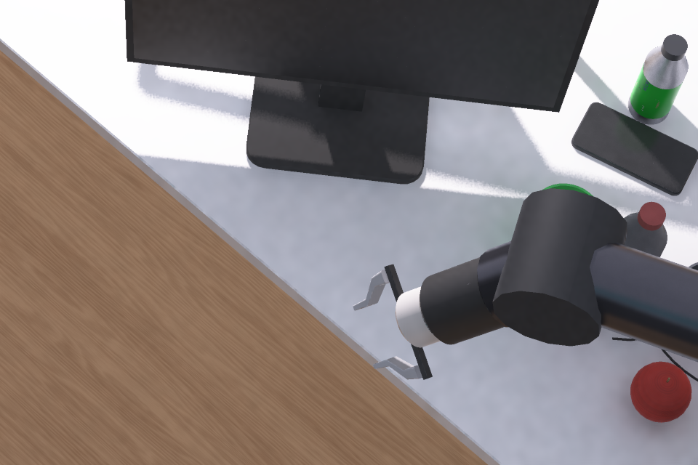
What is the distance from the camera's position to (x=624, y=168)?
2.48m

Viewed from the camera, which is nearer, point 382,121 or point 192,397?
point 382,121

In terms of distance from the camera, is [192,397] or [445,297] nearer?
[445,297]

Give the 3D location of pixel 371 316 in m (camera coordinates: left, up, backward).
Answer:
(-0.026, -0.100, -2.377)

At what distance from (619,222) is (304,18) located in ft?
1.75

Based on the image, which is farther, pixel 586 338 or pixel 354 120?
pixel 354 120

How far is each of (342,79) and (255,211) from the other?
0.628 ft

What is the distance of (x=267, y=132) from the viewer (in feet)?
8.08

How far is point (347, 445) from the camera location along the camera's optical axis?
309.5cm

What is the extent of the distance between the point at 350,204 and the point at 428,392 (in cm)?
26.0

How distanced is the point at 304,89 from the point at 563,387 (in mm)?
494

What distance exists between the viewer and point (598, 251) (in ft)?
6.19

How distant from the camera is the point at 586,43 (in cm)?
256.7

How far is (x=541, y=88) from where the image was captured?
2.38 m

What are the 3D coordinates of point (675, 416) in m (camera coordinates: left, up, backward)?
(-0.378, -0.213, -2.311)

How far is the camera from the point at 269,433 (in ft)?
10.15

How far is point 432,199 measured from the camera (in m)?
2.45
